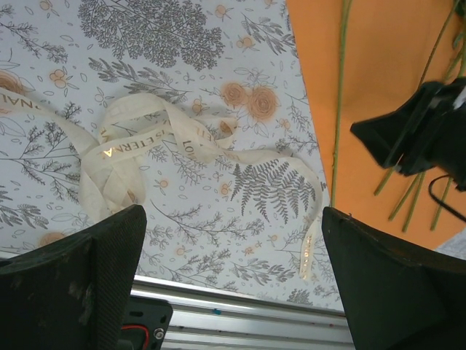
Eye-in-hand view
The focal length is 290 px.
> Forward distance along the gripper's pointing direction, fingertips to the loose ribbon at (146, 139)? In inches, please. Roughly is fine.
In the pointing direction, the distance still to close between the jaws and the loose ribbon at (146, 139) is 6 inches.
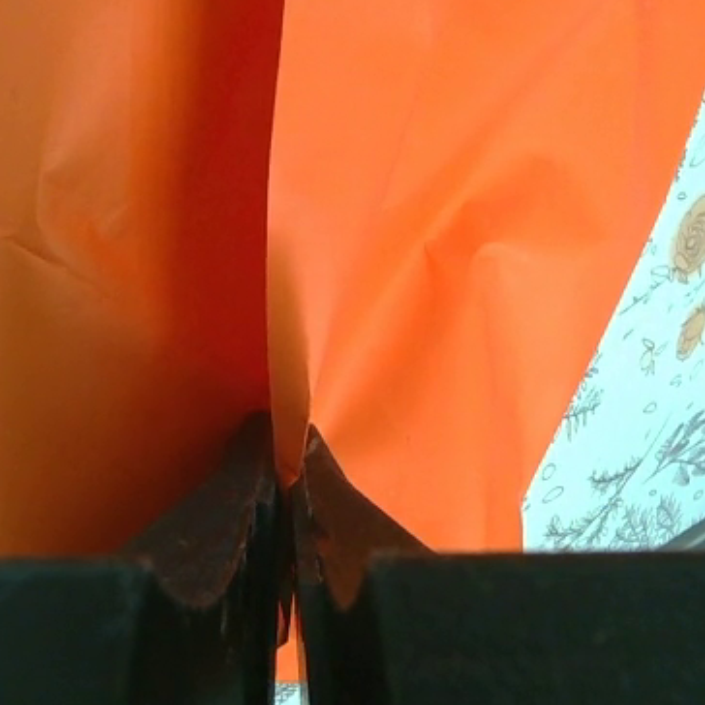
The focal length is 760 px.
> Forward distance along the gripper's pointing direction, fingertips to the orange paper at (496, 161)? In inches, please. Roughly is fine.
In the pointing direction, the distance still to close between the jaws and the orange paper at (496, 161) is 2 inches.
